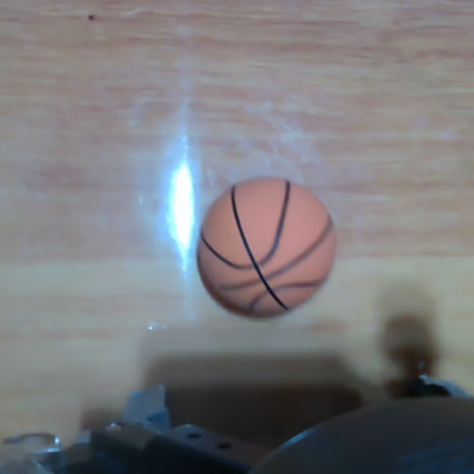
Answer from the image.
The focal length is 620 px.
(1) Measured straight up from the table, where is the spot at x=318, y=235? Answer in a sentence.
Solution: Its height is 5.3 centimetres.
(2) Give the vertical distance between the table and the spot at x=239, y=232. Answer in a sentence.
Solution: It's 5.4 centimetres up.
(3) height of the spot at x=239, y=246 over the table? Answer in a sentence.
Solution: It's 5.5 centimetres up.
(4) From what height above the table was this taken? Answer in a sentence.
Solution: The camera is at 30.9 centimetres.
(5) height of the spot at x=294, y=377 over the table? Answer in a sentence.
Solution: Its height is 0.0 centimetres.
